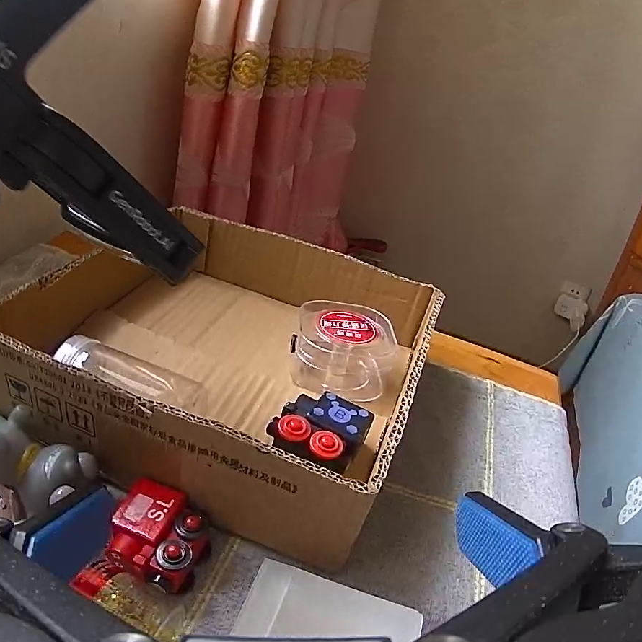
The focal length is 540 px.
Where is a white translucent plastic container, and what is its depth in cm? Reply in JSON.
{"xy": [345, 346], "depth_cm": 37.1}
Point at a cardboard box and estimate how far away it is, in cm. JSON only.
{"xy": [225, 327], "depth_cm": 43.3}
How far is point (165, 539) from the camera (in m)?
0.26
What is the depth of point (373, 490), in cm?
24.1
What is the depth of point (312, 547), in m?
0.27
